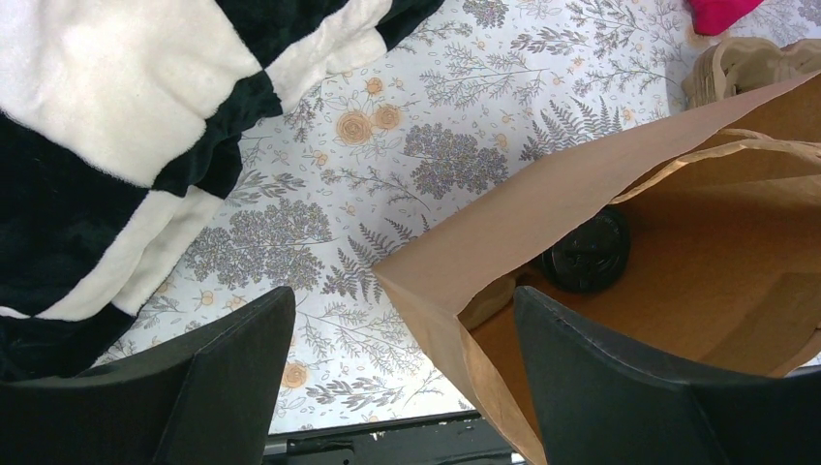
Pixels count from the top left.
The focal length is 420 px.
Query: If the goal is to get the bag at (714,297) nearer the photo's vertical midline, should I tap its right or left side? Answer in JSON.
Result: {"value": "right"}
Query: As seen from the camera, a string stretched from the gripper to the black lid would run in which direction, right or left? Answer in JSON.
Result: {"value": "right"}
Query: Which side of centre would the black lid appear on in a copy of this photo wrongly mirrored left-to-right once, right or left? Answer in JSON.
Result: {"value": "left"}
